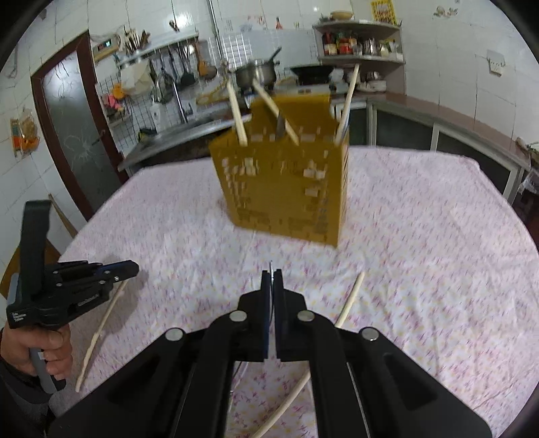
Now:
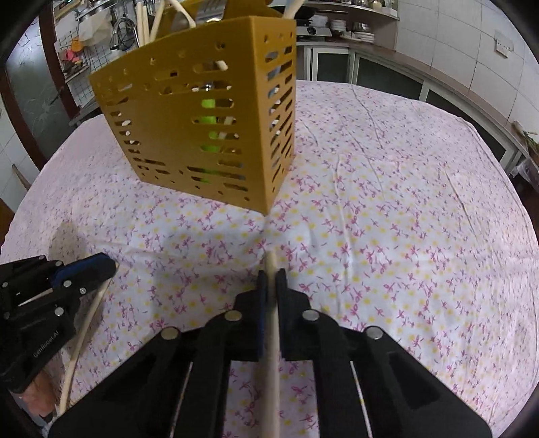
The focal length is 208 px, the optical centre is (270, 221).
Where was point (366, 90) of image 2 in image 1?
[387, 150]
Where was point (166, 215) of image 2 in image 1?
[269, 250]
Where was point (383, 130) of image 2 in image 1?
[401, 184]
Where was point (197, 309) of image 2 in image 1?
hidden
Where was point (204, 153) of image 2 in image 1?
[304, 210]
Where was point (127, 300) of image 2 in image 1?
hidden
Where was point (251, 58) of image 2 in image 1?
[340, 164]
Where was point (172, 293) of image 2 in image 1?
hidden
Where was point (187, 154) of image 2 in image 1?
[290, 210]
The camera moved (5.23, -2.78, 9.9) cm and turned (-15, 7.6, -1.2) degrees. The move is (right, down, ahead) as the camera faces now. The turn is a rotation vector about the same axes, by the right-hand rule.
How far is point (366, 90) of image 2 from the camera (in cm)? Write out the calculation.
In image 1: (387, 150)
Lens distortion: too large to triangulate
Depth: about 30.0 cm
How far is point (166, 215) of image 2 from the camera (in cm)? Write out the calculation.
In image 1: (269, 250)
Lens distortion: too large to triangulate
Depth: about 16.2 cm
